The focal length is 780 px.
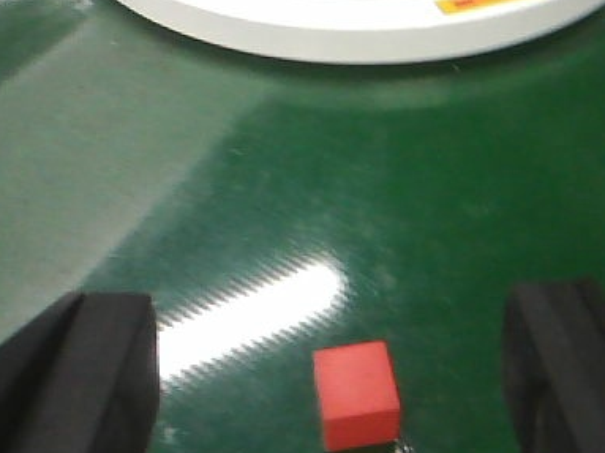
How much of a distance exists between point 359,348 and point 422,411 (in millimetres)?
50

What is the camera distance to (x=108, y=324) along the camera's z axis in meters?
0.11

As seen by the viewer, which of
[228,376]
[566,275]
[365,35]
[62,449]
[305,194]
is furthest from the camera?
[365,35]

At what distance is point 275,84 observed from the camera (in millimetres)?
567

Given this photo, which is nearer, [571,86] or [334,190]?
[334,190]

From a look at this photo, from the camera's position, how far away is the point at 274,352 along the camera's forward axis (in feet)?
1.40

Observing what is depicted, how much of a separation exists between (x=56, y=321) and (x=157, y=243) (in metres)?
0.37

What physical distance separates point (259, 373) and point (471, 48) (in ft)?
0.97

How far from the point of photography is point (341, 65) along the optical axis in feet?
1.90

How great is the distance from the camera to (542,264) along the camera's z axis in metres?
0.46

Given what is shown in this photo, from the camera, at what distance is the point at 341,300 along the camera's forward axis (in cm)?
44.5

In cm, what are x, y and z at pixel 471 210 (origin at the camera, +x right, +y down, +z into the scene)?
(10.5, -1.0, 48.5)

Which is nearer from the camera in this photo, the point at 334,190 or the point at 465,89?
the point at 334,190

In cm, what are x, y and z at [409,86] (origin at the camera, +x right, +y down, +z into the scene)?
(7.9, -10.3, 56.1)

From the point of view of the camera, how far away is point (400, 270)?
0.46 m

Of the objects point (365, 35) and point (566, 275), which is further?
point (365, 35)

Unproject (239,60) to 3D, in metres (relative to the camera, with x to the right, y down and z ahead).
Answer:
(-0.048, -0.126, 0.586)

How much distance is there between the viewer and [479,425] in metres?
0.40

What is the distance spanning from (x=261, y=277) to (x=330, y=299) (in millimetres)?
43

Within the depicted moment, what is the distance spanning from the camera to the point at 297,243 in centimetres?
47.2

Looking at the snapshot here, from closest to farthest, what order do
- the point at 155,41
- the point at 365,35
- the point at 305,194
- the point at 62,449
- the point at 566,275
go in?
the point at 62,449 < the point at 566,275 < the point at 305,194 < the point at 365,35 < the point at 155,41

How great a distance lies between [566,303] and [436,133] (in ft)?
1.42

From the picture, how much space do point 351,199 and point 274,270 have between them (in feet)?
0.24
